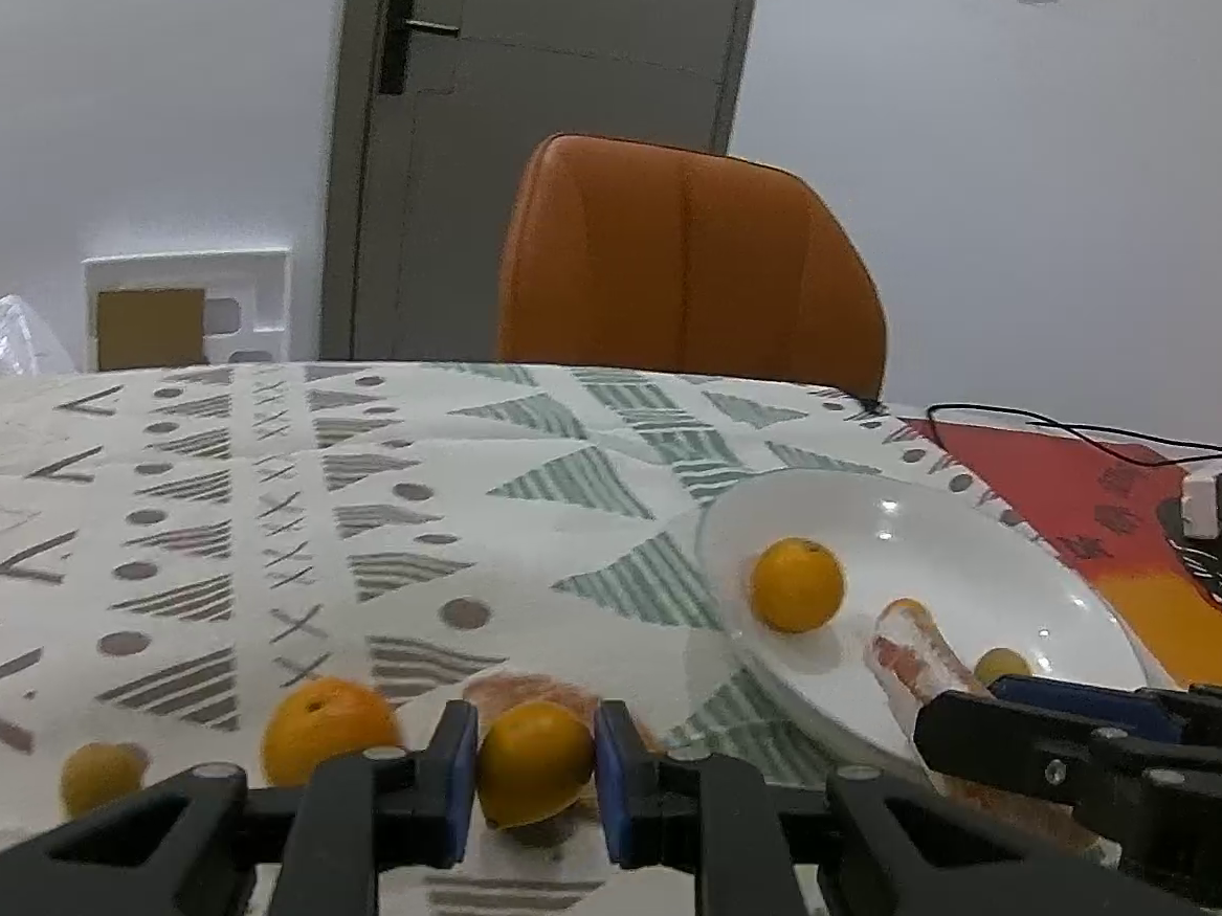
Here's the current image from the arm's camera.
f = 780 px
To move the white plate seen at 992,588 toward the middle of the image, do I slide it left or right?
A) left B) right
A) left
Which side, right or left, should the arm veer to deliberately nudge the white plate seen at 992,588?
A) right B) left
A) right
